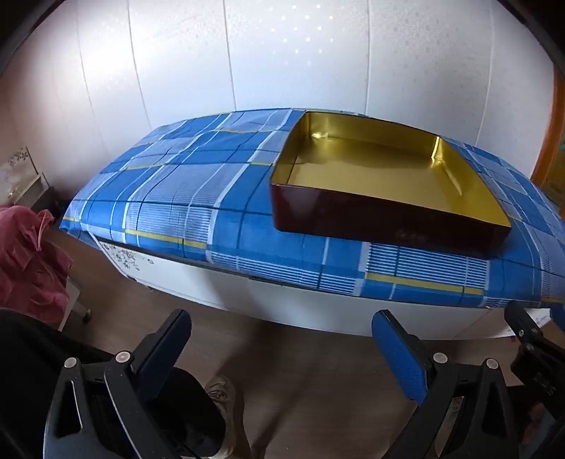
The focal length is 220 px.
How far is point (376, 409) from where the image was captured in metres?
0.391

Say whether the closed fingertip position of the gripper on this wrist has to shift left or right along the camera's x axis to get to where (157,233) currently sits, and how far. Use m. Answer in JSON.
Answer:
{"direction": "left", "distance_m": 0.175}

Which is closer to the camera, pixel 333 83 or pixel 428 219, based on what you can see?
pixel 428 219

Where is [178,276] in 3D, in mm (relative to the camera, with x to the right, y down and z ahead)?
(-231, 70, 445)

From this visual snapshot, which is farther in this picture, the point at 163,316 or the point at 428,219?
the point at 163,316

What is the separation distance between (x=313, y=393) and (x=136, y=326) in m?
0.585

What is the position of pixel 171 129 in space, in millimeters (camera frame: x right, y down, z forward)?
(-346, -368, 553)

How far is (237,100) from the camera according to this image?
56.1 centimetres

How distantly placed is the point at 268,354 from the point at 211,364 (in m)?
0.160

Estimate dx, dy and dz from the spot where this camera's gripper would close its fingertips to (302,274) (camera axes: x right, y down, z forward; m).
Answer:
(0.023, -0.004, 0.101)

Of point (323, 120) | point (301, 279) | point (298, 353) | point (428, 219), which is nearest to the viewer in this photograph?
point (428, 219)

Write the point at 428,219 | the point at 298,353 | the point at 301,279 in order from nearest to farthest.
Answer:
1. the point at 428,219
2. the point at 301,279
3. the point at 298,353

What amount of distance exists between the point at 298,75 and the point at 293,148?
391 millimetres

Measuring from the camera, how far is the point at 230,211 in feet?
0.823

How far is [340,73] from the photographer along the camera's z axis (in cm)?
44.3

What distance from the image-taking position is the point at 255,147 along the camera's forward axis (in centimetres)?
36.3

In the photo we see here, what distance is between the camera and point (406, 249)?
0.204 metres

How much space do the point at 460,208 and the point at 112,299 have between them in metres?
1.028

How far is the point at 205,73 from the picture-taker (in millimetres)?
496

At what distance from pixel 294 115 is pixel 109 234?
1.655 ft

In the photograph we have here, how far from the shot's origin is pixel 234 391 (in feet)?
1.341

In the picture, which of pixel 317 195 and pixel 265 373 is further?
pixel 265 373

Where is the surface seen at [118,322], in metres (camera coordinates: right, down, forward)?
(-0.573, 0.271, 0.573)

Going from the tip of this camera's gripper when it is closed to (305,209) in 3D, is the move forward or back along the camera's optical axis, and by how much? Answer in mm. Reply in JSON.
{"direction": "forward", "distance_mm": 60}

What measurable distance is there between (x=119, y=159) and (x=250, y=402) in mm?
739

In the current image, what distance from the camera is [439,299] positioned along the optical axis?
0.195m

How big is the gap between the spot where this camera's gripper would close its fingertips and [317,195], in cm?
9.4
